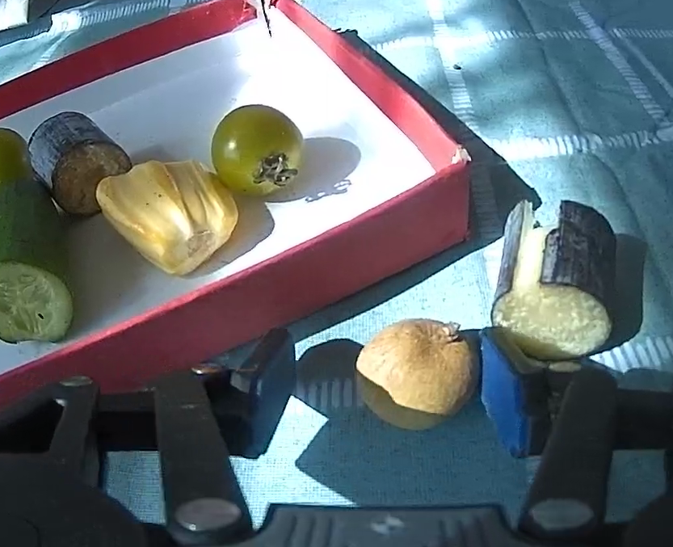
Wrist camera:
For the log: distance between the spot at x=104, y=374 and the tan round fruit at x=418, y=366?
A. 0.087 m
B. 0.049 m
A.
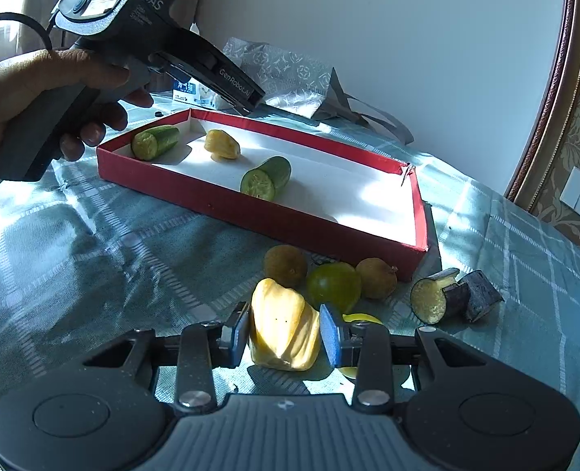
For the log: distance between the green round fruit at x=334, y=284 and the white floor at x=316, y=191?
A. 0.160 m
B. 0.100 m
A.
